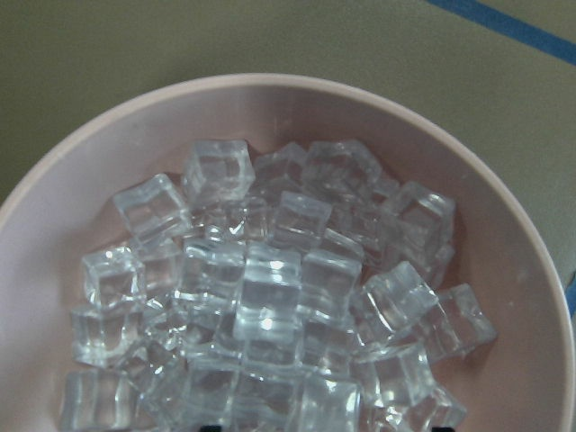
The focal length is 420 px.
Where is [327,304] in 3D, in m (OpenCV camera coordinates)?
(0.015, 0.036, 0.166)

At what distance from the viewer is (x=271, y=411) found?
16.6 cm

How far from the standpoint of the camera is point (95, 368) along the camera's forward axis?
7.00 inches

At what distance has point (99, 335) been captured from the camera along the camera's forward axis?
0.178 metres

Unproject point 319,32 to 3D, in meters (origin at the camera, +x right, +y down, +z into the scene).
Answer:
(0.016, -0.095, 0.218)

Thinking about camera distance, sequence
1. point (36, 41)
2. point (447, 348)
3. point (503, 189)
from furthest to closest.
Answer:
point (36, 41)
point (447, 348)
point (503, 189)

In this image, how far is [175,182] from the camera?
0.580 ft

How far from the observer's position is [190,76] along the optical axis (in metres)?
0.219

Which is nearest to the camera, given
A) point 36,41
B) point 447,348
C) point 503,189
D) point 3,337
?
point 503,189

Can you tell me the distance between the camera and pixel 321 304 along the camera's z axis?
0.165 m

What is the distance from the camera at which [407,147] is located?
0.456ft

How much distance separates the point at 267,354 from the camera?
0.538 ft

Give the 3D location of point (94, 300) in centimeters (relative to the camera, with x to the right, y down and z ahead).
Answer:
(-8.2, 3.6, 17.5)

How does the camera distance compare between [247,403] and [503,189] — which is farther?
[247,403]

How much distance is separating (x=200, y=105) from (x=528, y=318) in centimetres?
13.3

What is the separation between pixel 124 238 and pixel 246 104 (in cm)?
8.5

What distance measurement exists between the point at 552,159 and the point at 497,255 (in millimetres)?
110

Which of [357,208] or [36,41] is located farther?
[36,41]

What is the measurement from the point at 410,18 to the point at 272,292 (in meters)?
0.161

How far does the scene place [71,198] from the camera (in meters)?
0.147

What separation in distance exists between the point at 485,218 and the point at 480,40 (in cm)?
12.5

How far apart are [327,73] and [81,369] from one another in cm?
18.3

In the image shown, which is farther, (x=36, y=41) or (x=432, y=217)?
(x=36, y=41)
